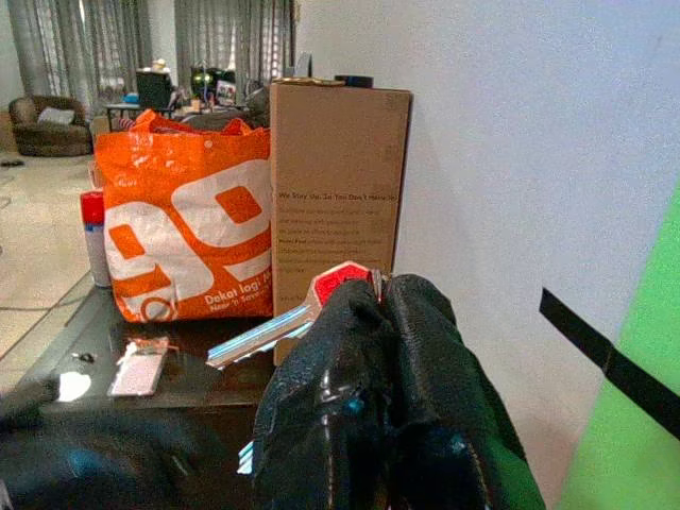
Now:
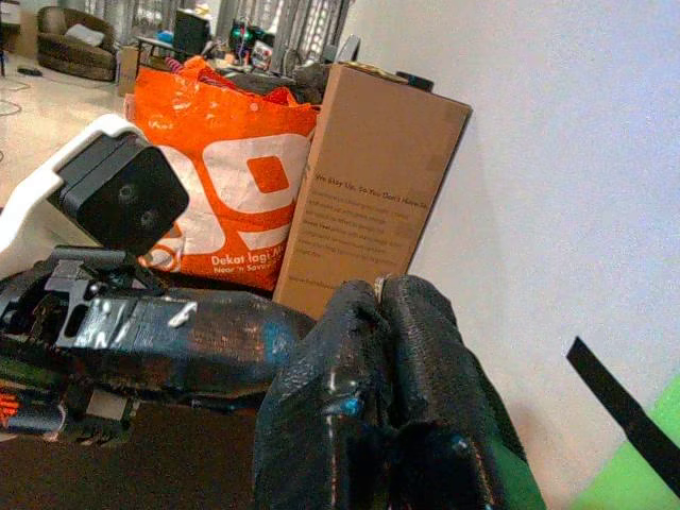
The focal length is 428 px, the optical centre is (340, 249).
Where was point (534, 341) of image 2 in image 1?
[511, 303]
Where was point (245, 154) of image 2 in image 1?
[212, 191]
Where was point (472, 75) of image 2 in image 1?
[407, 61]
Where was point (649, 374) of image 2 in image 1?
[611, 308]
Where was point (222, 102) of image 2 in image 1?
[178, 147]
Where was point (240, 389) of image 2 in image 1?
moved
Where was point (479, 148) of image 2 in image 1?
[427, 128]
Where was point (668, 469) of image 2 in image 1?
[646, 398]
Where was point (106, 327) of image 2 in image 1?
moved
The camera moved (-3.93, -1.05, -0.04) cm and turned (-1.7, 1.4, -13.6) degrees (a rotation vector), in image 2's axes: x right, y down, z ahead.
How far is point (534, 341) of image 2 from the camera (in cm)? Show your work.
Match in image 1: (511, 303)
Lens distortion: small
With the camera's turn undone = (511, 303) rotated by (1.7, -1.4, 13.6) degrees = (483, 327)
Parallax in x = 483 - 534 = -51 px
Pixels from centre = 483 - 340 = 143 px
Depth = (focal length · move right - pixels from centre · move ahead) / parallax = (428 · (-3.93) - 143 · (-0.04)) / (-51) = (-1682.04 - (-5.72)) / (-51) = -1676.32 / (-51) = 32.9 cm
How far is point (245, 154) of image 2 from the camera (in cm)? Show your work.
Match in image 1: (212, 191)
Lens distortion: small
With the camera's turn undone = (212, 191) rotated by (1.7, -1.4, 13.6) degrees = (219, 148)
Parallax in x = 219 - 245 = -26 px
Pixels from centre = 219 - 340 = -121 px
Depth = (focal length · move right - pixels from centre · move ahead) / parallax = (428 · (-3.93) - (-121) · (-0.04)) / (-26) = (-1682.04 - 4.84) / (-26) = -1686.88 / (-26) = 64.9 cm
